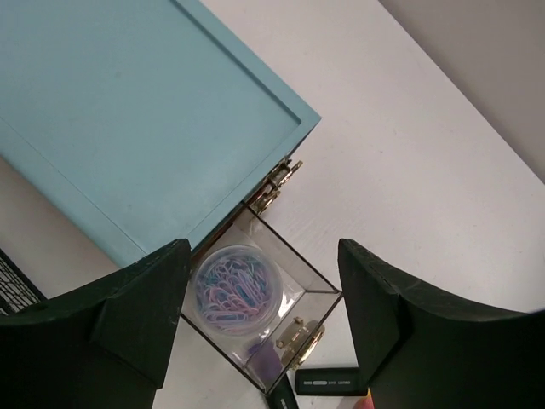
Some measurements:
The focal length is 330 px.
**Question:** sideways offset the pen tube at 322,381 vs gripper
Roughly is fine. Tell me briefly.
**Answer:** Roughly 53 mm right.

